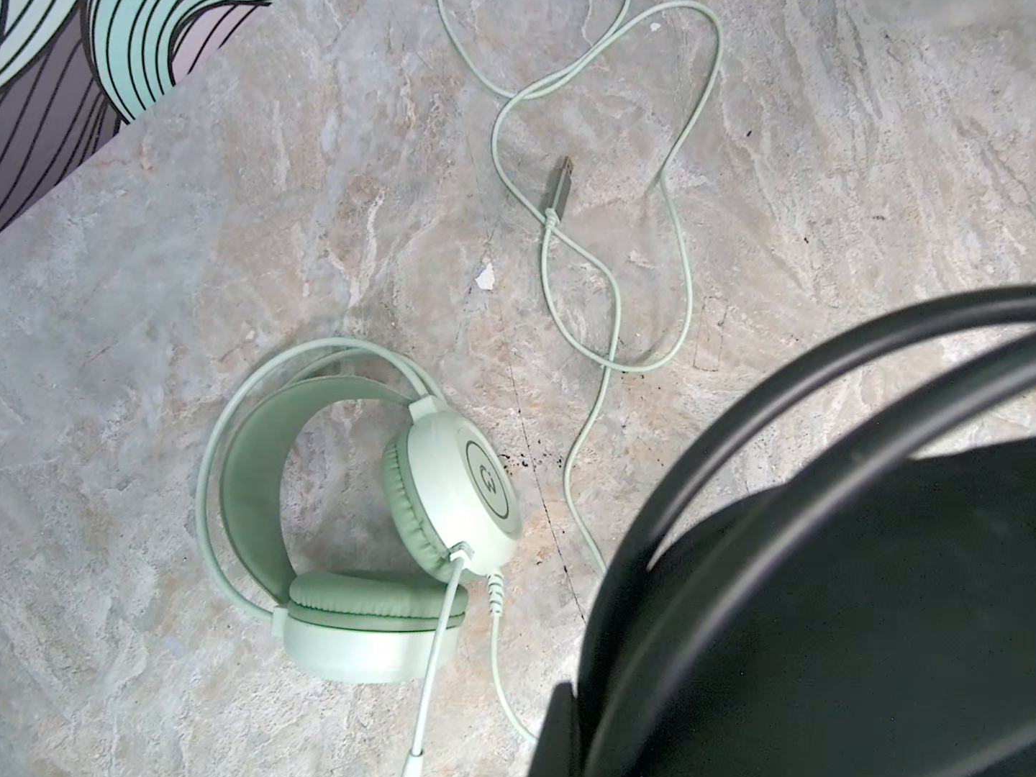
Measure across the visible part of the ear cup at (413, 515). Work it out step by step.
True size ≈ 7.7 cm
Opposite edges: (389, 443), (434, 578)
Apparent size = √((434 - 389)² + (578 - 443)²) = 142 px
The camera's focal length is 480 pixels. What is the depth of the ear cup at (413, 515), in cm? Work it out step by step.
Depth = focal length · true size / apparent size = 480 · 7.7 / 142 = 26.0 cm
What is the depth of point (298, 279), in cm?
38.9
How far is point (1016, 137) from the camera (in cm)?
38.8
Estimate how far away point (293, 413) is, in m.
0.353
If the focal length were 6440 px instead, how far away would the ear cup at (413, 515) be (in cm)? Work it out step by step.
Depth = focal length · true size / apparent size = 6440 · 7.7 / 142 = 349.2 cm
